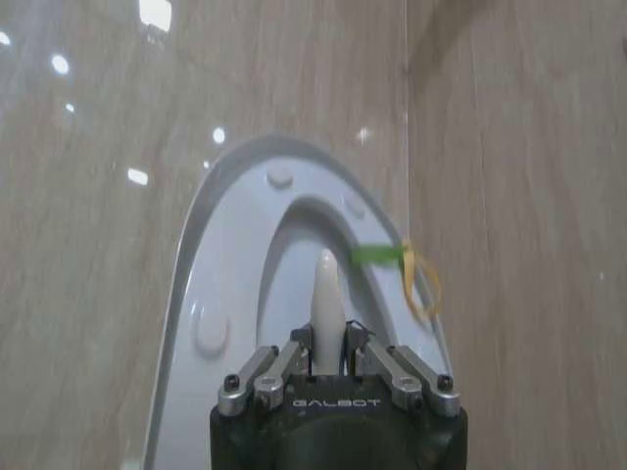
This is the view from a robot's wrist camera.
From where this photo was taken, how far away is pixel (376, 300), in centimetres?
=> around 47 centimetres
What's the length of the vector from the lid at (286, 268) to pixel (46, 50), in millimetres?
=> around 612 millimetres
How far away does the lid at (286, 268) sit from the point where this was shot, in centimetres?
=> around 47 centimetres
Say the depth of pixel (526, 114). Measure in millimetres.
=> around 751 millimetres
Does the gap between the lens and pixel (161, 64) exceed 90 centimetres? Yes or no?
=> no
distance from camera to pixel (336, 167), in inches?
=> around 22 inches
